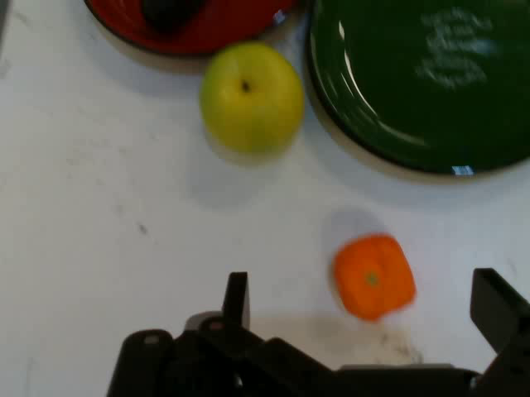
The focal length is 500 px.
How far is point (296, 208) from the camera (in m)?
0.416
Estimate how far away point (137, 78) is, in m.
0.466
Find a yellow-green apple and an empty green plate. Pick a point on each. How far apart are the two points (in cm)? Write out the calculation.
Yellow-green apple: at (252, 97), depth ≈ 36.9 cm
Empty green plate: at (356, 99), depth ≈ 40.8 cm
Gap in the image plane ≈ 8.4 cm
Depth gap = 40.8 - 36.9 = 3.9 cm
Straight-line distance = √(gap in the image plane² + depth gap²) = √(8.4² + 3.9²) = 9.3 cm
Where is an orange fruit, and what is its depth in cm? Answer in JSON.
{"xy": [373, 276], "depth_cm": 37.1}
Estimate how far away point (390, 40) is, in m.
0.416
